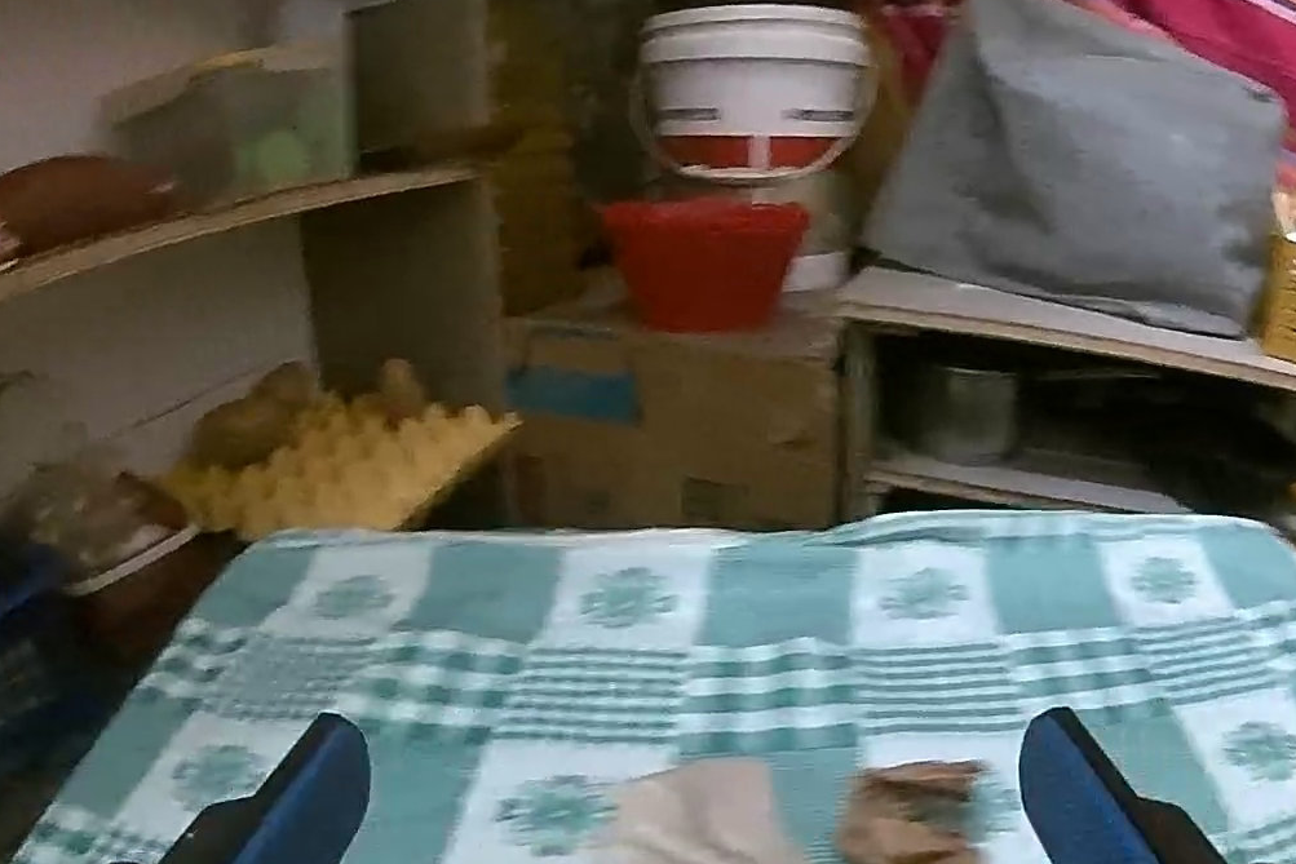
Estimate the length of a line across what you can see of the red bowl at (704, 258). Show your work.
Physical span ~ 19.2 cm
Edges: (618, 273), (797, 253)
Span in the image = sqrt((797 - 618)**2 + (273 - 253)**2) = 180 px
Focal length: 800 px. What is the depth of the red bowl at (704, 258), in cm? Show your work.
Depth = focal length * physical span / span in the image = 800 * 19.2 / 180 = 85.3 cm
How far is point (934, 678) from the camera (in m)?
0.367
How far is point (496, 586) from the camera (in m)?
0.432
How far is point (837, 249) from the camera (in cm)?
101.3
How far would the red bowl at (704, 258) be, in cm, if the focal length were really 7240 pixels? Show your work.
Depth = focal length * physical span / span in the image = 7240 * 19.2 / 180 = 772.3 cm
